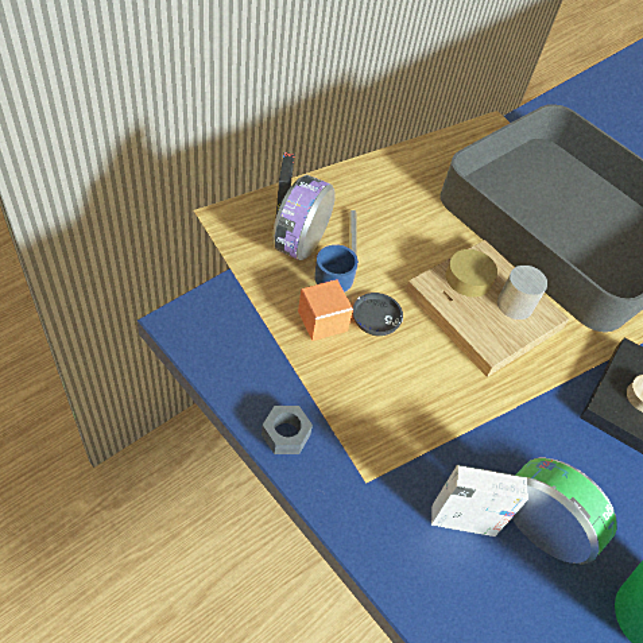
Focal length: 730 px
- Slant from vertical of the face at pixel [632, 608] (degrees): 8 deg
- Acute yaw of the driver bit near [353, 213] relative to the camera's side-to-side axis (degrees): 89 deg
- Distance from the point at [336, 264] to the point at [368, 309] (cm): 6.6 centimetres
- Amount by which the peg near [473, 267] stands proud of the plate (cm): 1.8 centimetres
